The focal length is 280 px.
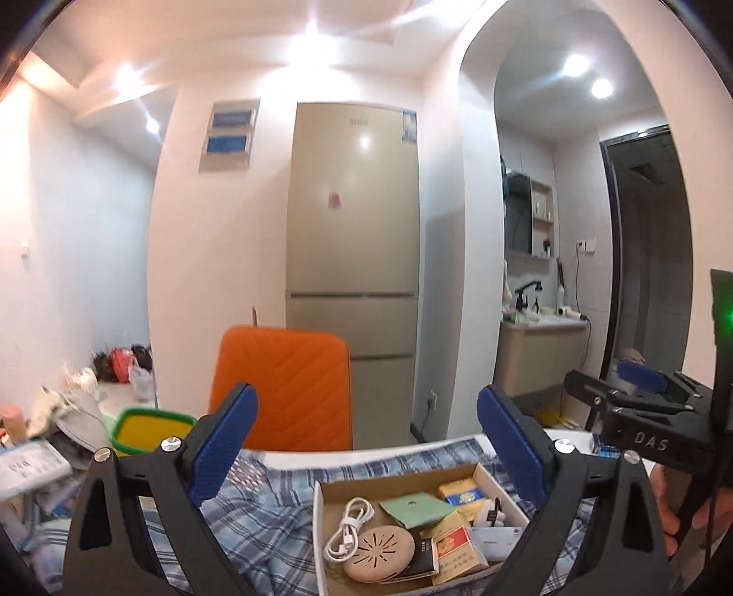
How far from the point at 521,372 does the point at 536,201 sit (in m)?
1.28

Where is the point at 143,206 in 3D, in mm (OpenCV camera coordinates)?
(-2610, -1164, 2388)

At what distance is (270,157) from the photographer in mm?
1387

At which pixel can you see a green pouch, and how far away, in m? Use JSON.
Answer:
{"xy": [417, 507], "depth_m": 0.282}

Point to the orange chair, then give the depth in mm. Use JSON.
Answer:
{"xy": [284, 385], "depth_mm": 623}

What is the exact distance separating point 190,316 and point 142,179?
2.37m

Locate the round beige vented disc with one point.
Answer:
[380, 550]

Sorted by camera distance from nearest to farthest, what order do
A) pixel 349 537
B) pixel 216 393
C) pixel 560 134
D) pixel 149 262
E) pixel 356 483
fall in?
pixel 349 537 → pixel 356 483 → pixel 216 393 → pixel 149 262 → pixel 560 134

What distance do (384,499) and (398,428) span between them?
89.6cm

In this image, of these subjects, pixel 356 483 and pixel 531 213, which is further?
pixel 531 213

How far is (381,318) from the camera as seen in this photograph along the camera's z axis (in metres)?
1.09

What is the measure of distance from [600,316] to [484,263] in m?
1.14

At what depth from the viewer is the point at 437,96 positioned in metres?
1.32

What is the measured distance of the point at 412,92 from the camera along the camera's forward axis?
1.50m

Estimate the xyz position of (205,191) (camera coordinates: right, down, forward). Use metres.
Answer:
(-0.918, -0.659, 1.333)

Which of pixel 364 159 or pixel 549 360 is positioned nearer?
pixel 364 159

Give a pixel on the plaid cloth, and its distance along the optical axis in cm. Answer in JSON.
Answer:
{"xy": [257, 518], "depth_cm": 25.7}

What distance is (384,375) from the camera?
112.1cm

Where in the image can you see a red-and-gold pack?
(458, 546)

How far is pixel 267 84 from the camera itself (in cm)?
130.2

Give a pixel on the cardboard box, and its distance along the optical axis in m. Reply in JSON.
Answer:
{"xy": [321, 500], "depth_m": 0.303}

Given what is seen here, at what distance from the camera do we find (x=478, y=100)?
113.1 cm

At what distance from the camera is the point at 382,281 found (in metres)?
1.07
